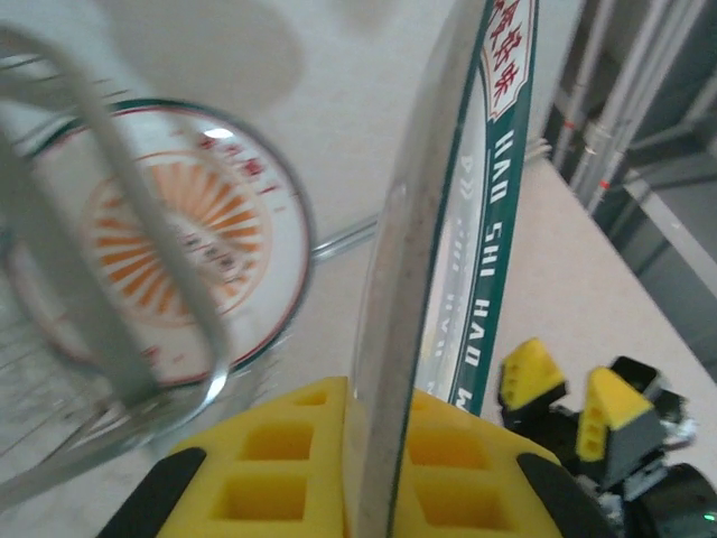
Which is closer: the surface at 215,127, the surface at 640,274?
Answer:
The surface at 215,127 is the nearer one.
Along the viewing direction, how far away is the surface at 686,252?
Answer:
It's about 111.9 in away.
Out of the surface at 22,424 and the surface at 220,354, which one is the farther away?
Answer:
I think the surface at 22,424.
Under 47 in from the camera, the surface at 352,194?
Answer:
Yes
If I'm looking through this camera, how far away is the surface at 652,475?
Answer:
12.3 in or so.
